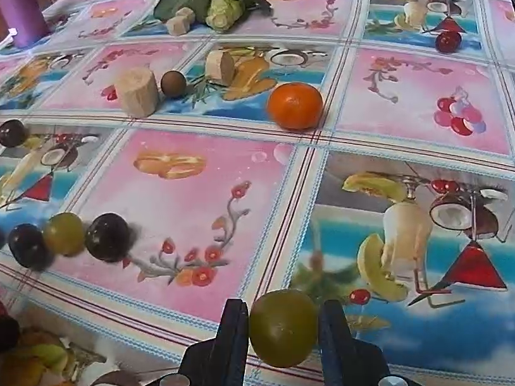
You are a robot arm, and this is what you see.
Operator: Would a stick that only spans the distance from the camera to the green round fruit at (283,317) be long enough to touch the orange at (293,103) from the camera?
Robot: No.
Operator: If the orange at (293,103) were put where the green round fruit at (283,317) is and the green round fruit at (283,317) where the orange at (293,103) is, would the green round fruit at (283,317) be moving away from the camera?
Robot: Yes.
